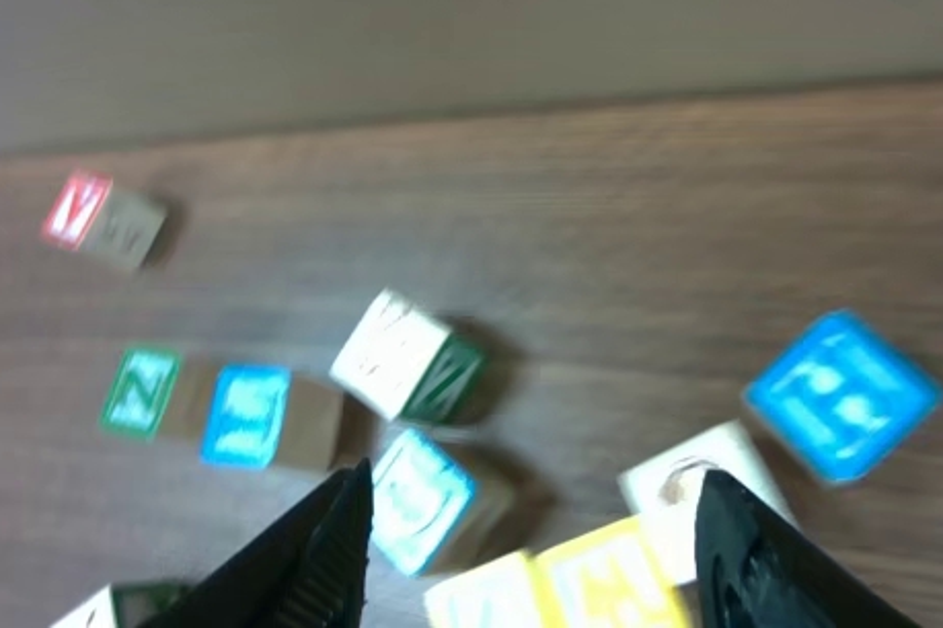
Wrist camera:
the pale bird-marked cube @ x=103, y=220 camera range: 282 millimetres
lateral correction for the pale bird-marked cube @ x=103, y=220: left
